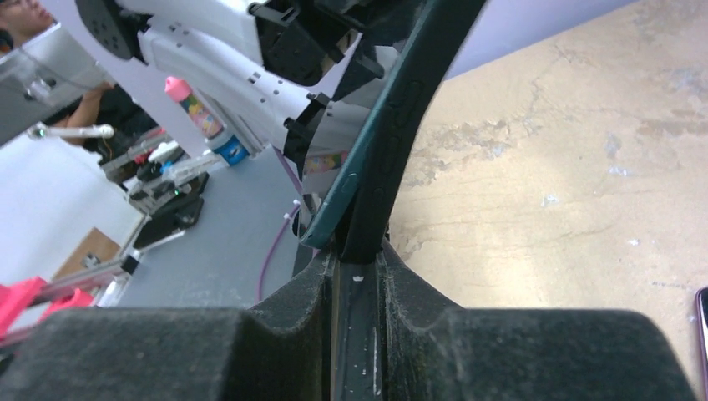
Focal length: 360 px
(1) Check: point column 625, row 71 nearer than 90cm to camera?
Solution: yes
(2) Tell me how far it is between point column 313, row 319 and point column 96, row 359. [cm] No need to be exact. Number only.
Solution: 4
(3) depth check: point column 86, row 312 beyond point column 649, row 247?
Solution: no
